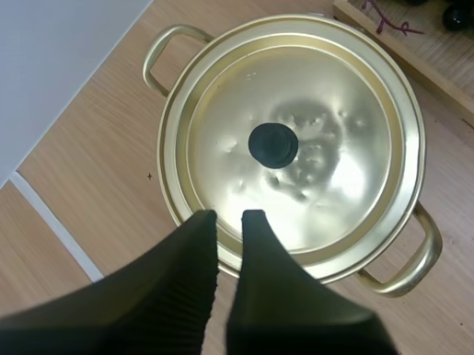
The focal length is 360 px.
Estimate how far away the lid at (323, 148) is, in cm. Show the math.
Actual size ≈ 16.8 cm
Endpoints: (160, 135), (424, 157)
Size in pixels = √((424 - 160)² + (157 - 135)²) = 265 px
Depth = focal length × actual size / size in pixels = 360 × 16.8 / 265 = 22.8 cm
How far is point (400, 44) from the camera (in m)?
0.261
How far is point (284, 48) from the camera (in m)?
0.237
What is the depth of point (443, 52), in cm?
26.8
